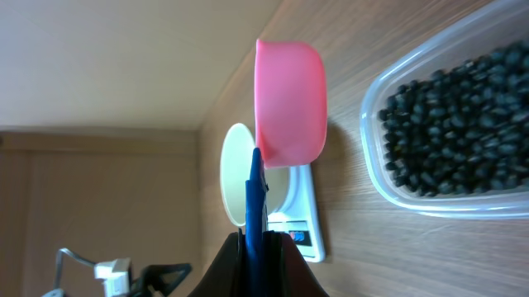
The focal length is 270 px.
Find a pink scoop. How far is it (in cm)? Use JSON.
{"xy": [291, 90], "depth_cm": 12.7}
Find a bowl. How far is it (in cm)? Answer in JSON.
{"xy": [494, 25], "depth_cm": 16.0}
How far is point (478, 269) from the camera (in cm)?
21.9
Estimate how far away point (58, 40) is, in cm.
56.6
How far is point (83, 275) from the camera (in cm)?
96.3
